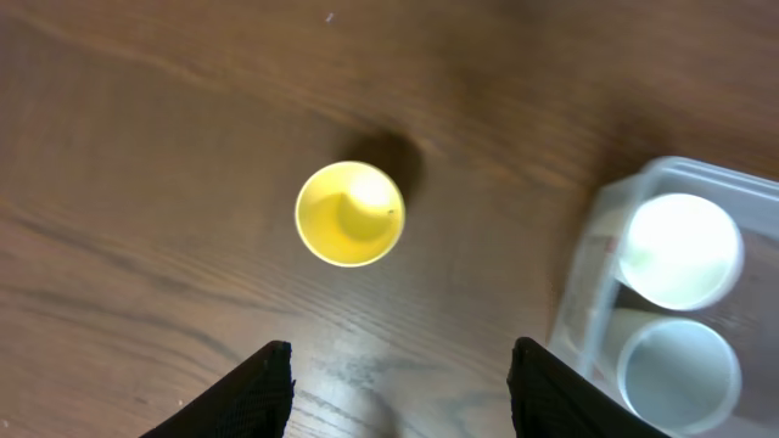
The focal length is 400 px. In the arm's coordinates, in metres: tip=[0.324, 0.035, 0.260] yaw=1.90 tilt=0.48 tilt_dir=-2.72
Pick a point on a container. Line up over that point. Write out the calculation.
Container: pixel (739, 316)
Where the gripper would land: (404, 264)
Offset right in the picture ≈ 0.296 m
Offset up in the picture ≈ -0.042 m
Picture right, in the arm's axes = (cos(yaw), sin(yaw)) = (cos(1.90), sin(1.90)) = (-0.323, 0.946)
Picture up, in the arm's axes = (-sin(yaw), cos(yaw)) = (-0.946, -0.323)
Move = offset right * picture right + offset up * picture up = 0.296 * (-0.323, 0.946) + (-0.042) * (-0.946, -0.323) = (-0.056, 0.294) m
Goal = tip + move = (0.324, 0.035) + (-0.056, 0.294) = (0.268, 0.329) m
Length of the move = sqrt((-0.056)^2 + 0.294^2) = 0.299 m
Lined up already (within 0.02 m)? 0.299 >= 0.02, so no
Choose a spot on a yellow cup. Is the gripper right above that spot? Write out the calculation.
Yellow cup: pixel (349, 211)
Where the gripper would land: (404, 264)
Offset right in the picture ≈ -0.051 m
Offset up in the picture ≈ 0.049 m
Picture right, in the arm's axes = (cos(yaw), sin(yaw)) = (cos(1.90), sin(1.90)) = (-0.323, 0.946)
Picture up, in the arm's axes = (-sin(yaw), cos(yaw)) = (-0.946, -0.323)
Move = offset right * picture right + offset up * picture up = -0.051 * (-0.323, 0.946) + 0.049 * (-0.946, -0.323) = (-0.030, -0.064) m
Goal = tip + move = (0.324, 0.035) + (-0.030, -0.064) = (0.294, -0.029) m
Length of the move = sqrt((-0.030)^2 + (-0.064)^2) = 0.071 m
Lined up (within 0.02 m)? 0.071 >= 0.02, so no
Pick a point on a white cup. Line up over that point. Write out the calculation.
White cup: pixel (670, 366)
Where the gripper would land: (404, 264)
Offset right in the picture ≈ 0.195 m
Offset up in the picture ≈ -0.066 m
Picture right, in the arm's axes = (cos(yaw), sin(yaw)) = (cos(1.90), sin(1.90)) = (-0.323, 0.946)
Picture up, in the arm's axes = (-sin(yaw), cos(yaw)) = (-0.946, -0.323)
Move = offset right * picture right + offset up * picture up = 0.195 * (-0.323, 0.946) + (-0.066) * (-0.946, -0.323) = (-0.001, 0.206) m
Goal = tip + move = (0.324, 0.035) + (-0.001, 0.206) = (0.323, 0.241) m
Length of the move = sqrt((-0.001)^2 + 0.206^2) = 0.206 m
Lined up already (within 0.02 m)? 0.206 >= 0.02, so no
